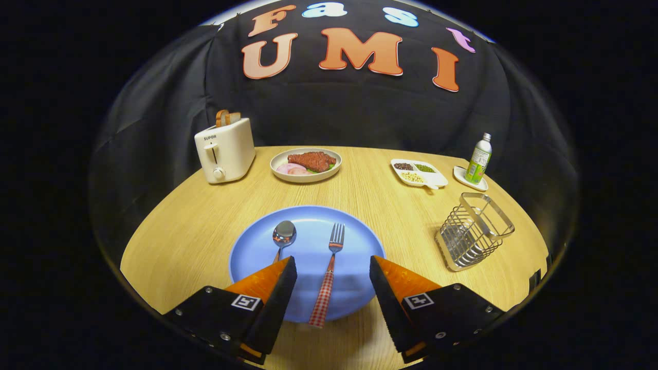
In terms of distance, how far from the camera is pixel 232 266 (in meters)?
0.165

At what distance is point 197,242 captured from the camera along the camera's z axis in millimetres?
214

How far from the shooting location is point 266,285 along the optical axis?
3.59 inches

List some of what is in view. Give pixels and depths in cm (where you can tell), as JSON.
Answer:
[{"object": "divided tray", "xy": [418, 173], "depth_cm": 41.6}, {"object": "spoon", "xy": [282, 238], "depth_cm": 23.1}, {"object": "toaster", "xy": [225, 149], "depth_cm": 32.9}, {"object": "round wooden table", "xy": [190, 231]}, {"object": "wire cutlery holder", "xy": [474, 231]}, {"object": "bottle", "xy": [479, 160]}]

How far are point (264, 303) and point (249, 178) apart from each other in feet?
1.343

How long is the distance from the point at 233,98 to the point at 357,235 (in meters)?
0.901

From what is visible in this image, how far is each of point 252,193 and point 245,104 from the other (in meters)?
0.620

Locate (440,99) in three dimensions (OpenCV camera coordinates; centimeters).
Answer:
(47.8, -46.9, 52.0)

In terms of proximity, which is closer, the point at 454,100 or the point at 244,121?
the point at 244,121

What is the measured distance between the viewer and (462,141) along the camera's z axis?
63.1cm

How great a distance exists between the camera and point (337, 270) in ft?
0.649

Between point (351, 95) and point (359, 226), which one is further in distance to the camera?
point (351, 95)

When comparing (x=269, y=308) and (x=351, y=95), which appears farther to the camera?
(x=351, y=95)

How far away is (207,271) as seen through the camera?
171 millimetres

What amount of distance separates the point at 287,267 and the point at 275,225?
142mm

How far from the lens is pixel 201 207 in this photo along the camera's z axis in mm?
296

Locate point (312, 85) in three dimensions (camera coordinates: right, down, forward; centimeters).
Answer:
(-8.6, -50.7, 55.9)

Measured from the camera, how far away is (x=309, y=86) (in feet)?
1.853
